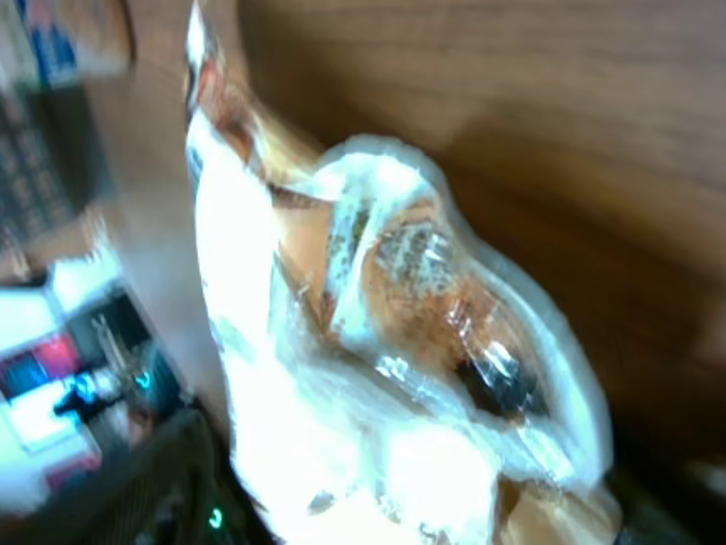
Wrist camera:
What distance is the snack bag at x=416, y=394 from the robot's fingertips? ~1.0 centimetres.
